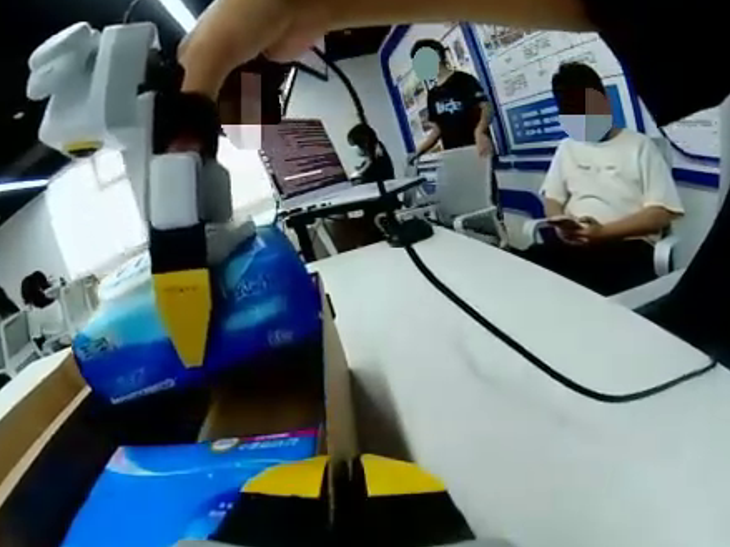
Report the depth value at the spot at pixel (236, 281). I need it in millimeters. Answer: 168 millimeters.
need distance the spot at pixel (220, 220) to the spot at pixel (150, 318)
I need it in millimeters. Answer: 64 millimeters.
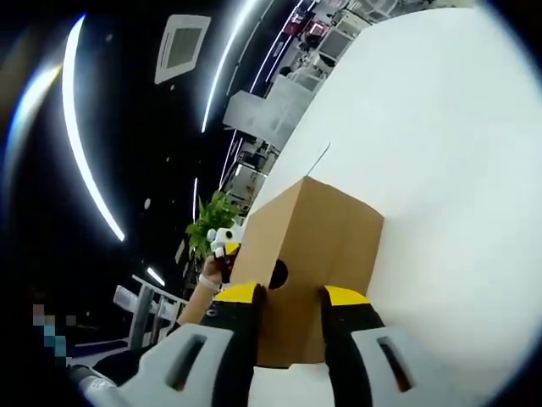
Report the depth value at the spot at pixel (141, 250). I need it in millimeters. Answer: 2822 millimeters.
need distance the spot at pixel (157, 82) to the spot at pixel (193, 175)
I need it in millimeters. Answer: 3061 millimeters.
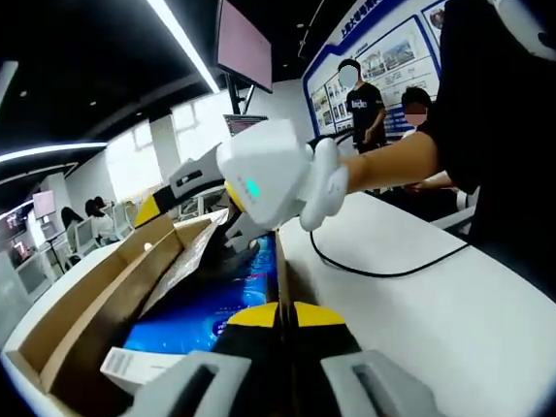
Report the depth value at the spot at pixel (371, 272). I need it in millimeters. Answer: 219 millimeters.
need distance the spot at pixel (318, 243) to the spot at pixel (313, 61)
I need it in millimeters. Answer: 3577 millimeters.
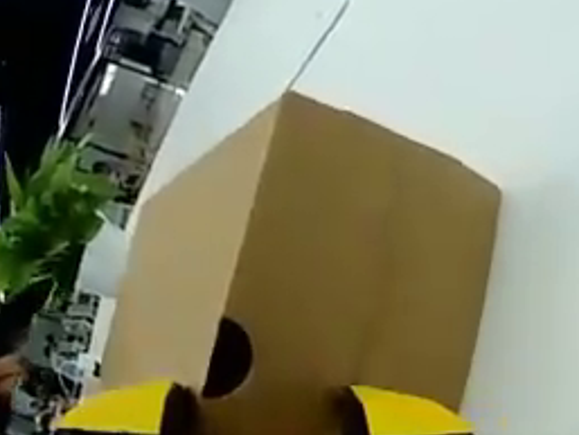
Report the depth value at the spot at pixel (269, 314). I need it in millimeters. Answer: 118 millimeters.
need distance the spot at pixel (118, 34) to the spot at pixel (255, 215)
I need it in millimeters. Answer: 6053 millimeters.
